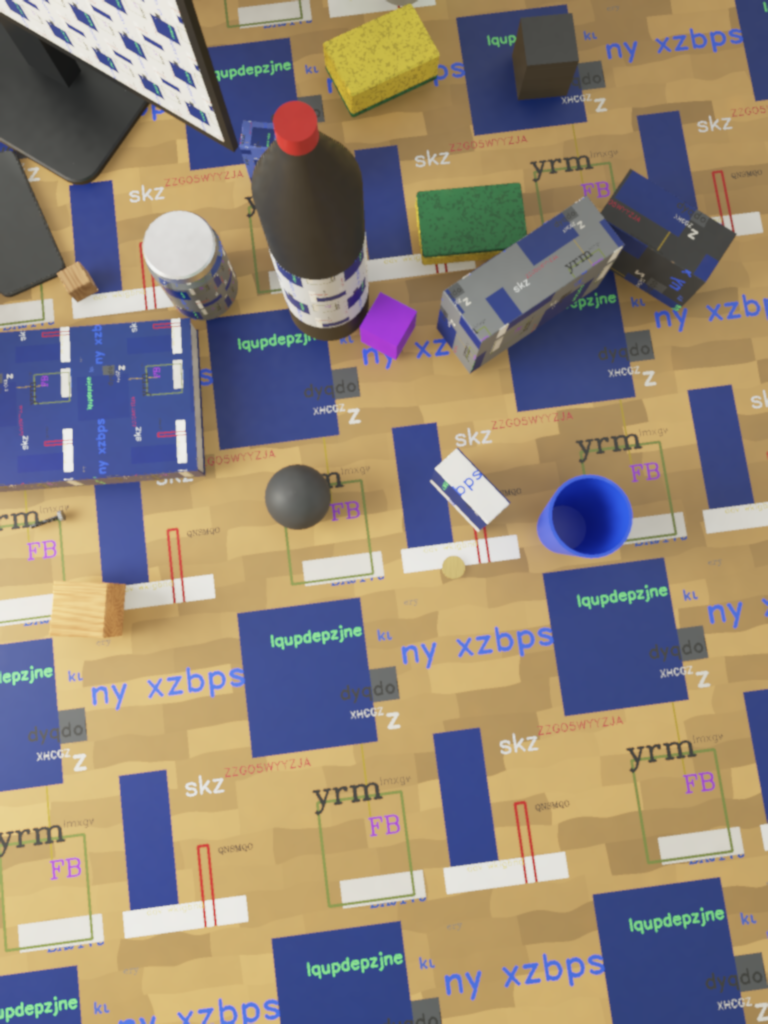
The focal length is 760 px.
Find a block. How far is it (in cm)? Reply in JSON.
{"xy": [87, 609], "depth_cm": 73.3}
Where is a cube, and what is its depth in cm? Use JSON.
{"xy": [388, 326], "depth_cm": 77.7}
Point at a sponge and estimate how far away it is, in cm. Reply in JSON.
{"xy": [381, 60], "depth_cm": 81.8}
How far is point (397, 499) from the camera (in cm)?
79.9
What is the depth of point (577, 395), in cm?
81.2
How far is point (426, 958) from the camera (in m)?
0.743
